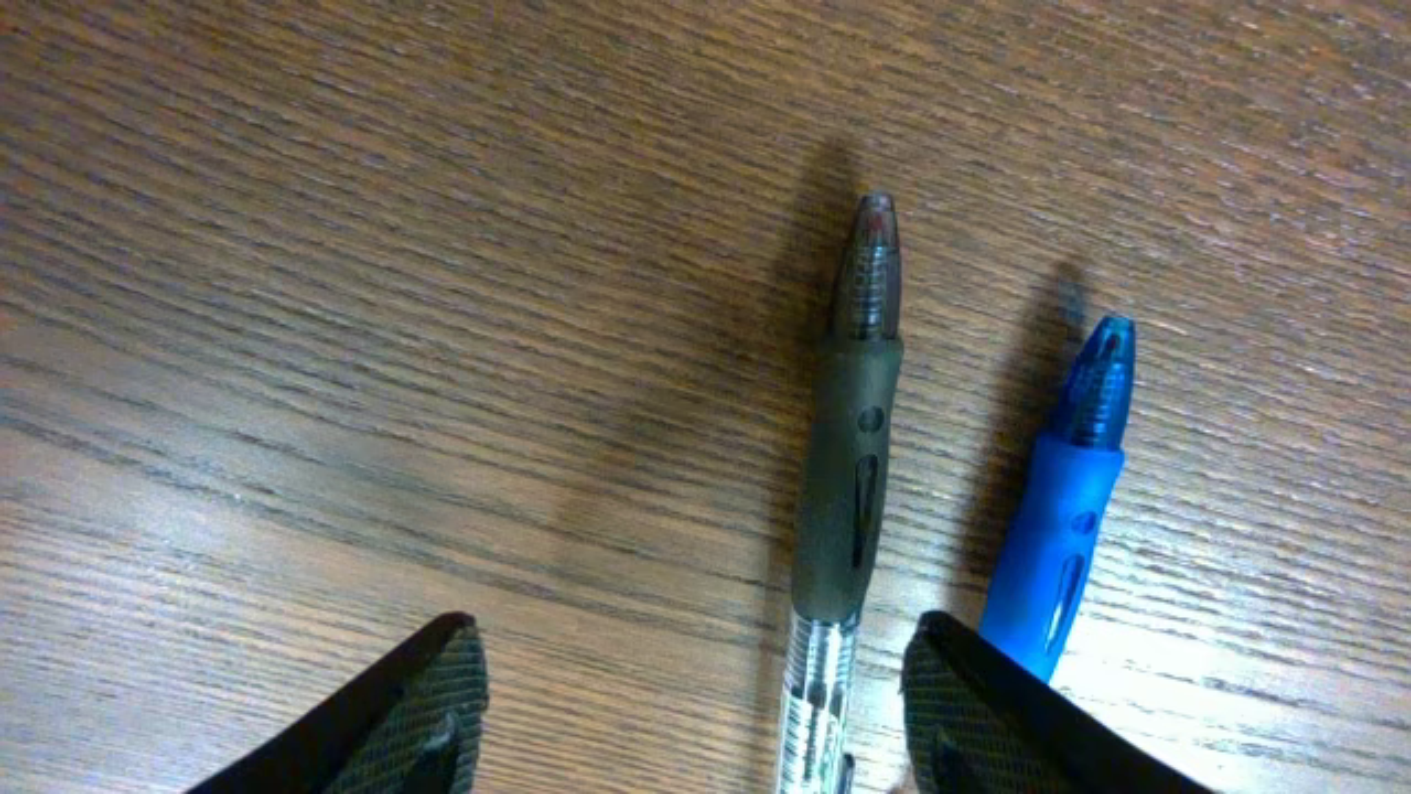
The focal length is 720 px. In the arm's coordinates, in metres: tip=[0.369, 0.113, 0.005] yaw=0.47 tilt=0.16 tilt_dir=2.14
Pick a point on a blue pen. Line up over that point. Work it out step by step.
Blue pen: at (1046, 559)
Where the gripper would land: (703, 587)
Offset right in the picture ~ 0.048 m
Offset up in the picture ~ 0.010 m
Picture right, in the arm's axes = (cos(yaw), sin(yaw)) = (cos(0.47), sin(0.47)) = (0.892, 0.453)
Picture up, in the arm's axes = (-sin(yaw), cos(yaw)) = (-0.453, 0.892)
Move = offset right * picture right + offset up * picture up = 0.048 * (0.892, 0.453) + 0.010 * (-0.453, 0.892) = (0.038, 0.031) m
Goal = tip + move = (0.369, 0.113) + (0.038, 0.031) = (0.407, 0.144) m
Distance to move = sqrt(0.038**2 + 0.031**2) = 0.049 m
Already lined up (within 0.02 m)? 0.049 >= 0.02, so no
